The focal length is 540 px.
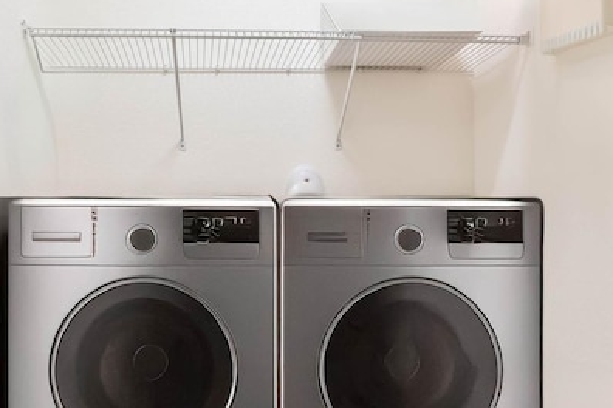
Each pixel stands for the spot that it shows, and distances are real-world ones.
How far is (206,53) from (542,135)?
1.12 meters

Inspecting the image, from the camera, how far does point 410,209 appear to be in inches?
57.2

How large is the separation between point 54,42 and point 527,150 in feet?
5.06

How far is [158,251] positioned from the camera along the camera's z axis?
1.34 meters

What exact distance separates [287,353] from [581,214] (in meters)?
0.78

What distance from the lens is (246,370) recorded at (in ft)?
4.46

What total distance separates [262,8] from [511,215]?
1.14m

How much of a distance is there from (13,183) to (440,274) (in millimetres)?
1183

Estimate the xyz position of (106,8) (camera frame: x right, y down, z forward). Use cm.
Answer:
(-73, -71, 189)

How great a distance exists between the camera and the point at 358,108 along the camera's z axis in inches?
80.4

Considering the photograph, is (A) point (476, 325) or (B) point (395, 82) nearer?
(A) point (476, 325)

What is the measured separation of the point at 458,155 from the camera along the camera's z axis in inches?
82.4

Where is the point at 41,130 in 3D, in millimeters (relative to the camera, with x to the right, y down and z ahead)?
(-878, -245, 1687)

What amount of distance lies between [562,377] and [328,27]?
3.91 feet

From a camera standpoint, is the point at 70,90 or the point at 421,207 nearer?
the point at 421,207

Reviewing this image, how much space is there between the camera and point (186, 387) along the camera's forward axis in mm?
1334

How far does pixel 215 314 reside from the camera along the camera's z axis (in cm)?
135

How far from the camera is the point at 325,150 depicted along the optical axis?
6.61 feet

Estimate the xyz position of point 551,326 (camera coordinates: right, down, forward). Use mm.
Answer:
(617, 316, 1463)

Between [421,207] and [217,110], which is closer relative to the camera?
[421,207]

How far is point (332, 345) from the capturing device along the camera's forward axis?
1403mm
